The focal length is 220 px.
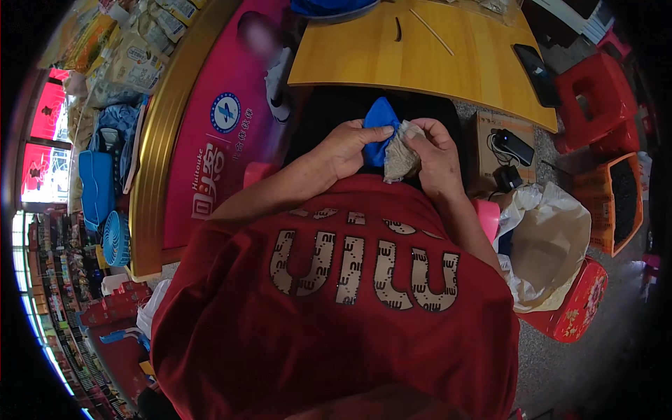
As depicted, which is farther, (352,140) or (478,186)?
(478,186)

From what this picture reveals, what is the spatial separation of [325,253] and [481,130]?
28.74 inches

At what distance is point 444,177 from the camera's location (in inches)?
9.40

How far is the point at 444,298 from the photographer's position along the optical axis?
0.145 metres

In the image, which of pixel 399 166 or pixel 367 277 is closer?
pixel 367 277

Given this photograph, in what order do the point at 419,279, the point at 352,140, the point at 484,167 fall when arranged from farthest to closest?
the point at 484,167 → the point at 352,140 → the point at 419,279

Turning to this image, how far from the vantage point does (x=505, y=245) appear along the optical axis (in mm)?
652

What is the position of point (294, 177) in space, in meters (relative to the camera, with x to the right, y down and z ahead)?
(-0.056, -0.029, 0.271)

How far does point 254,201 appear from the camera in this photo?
0.881ft

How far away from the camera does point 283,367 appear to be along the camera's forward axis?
4.44 inches

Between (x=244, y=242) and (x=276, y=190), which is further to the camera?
(x=276, y=190)

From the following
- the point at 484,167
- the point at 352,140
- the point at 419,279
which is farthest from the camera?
the point at 484,167

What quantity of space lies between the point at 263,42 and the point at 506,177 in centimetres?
80.6

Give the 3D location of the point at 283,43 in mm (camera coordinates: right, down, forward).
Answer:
(-153, -442, 478)

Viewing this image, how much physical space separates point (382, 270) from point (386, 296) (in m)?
0.021

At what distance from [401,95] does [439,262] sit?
2.181 feet

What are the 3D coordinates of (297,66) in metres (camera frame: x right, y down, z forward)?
(-0.087, -0.288, 0.394)

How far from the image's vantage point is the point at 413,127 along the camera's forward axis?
0.259 metres

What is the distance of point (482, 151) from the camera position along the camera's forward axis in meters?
0.599

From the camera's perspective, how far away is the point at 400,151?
0.274 metres

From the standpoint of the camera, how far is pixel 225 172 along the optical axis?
1.459 feet

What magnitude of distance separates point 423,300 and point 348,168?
0.644 ft

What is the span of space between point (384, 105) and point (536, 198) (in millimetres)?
443
